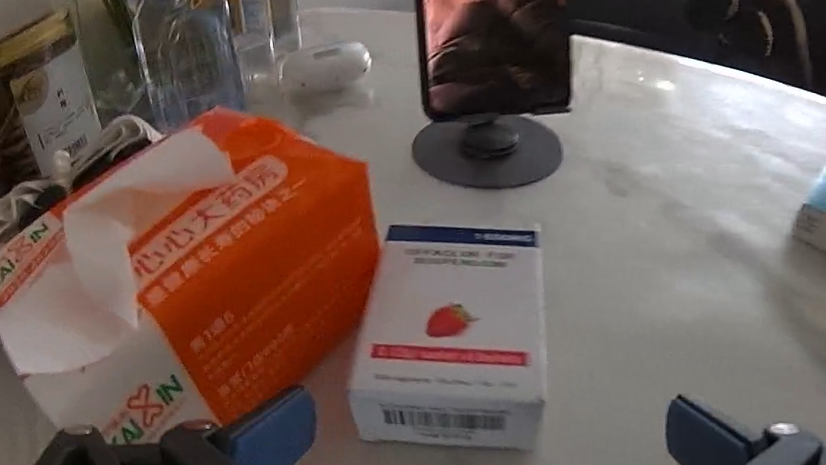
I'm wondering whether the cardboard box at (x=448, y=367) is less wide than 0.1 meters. yes
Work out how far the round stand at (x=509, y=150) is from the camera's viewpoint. Looks like 30.9 centimeters.
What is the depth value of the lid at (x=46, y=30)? Around 22.6 centimeters.
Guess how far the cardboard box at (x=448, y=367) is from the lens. 16.3 centimeters, roughly.
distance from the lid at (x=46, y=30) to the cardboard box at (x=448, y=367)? My estimate is 31.3 centimeters.
